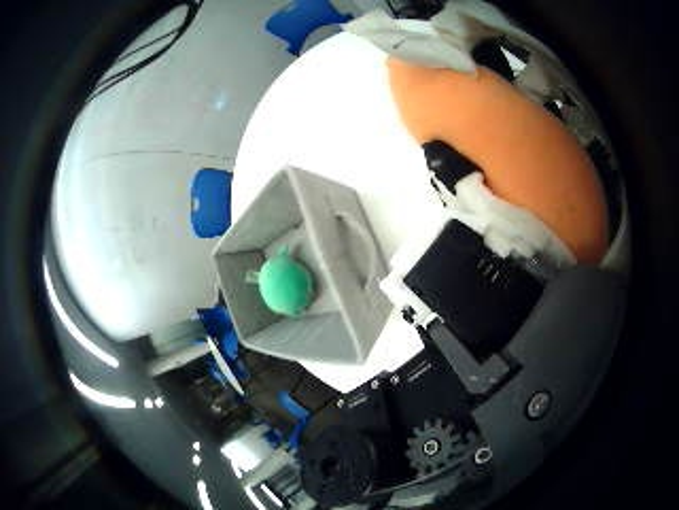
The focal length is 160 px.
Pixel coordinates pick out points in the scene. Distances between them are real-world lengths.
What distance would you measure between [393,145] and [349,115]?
122 mm

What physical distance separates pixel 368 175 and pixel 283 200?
6.09 inches

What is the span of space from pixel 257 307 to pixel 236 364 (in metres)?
2.980

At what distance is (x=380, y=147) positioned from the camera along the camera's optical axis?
0.801ft

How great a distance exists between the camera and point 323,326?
0.287 metres

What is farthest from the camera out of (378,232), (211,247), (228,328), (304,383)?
(211,247)

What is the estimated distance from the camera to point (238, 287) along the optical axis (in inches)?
14.20

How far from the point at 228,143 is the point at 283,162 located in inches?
60.98

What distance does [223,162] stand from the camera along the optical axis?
1334mm

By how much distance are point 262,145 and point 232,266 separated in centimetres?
37.7

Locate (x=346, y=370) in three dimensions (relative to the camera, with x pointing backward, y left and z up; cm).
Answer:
(-37.0, -2.4, -32.3)

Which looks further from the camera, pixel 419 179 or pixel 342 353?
pixel 419 179

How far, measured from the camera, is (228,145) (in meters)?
1.223

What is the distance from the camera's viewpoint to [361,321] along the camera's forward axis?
0.514ft

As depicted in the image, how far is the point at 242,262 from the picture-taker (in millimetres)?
393

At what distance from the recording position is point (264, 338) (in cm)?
31.3

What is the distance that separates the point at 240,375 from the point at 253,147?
3.246 meters

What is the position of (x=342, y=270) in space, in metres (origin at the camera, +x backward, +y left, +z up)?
(-0.159, -0.005, -0.019)

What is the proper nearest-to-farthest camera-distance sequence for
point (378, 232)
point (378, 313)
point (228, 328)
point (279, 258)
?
point (378, 313), point (378, 232), point (279, 258), point (228, 328)

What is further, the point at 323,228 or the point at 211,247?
the point at 211,247

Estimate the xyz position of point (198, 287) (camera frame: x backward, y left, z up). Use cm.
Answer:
(-263.5, 295.9, -76.5)

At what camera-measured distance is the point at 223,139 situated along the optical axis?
44.62 inches
